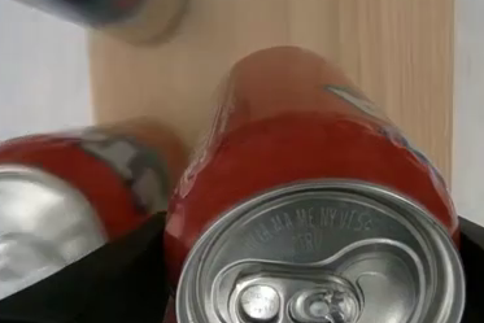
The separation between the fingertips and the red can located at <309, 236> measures 3.6 cm.
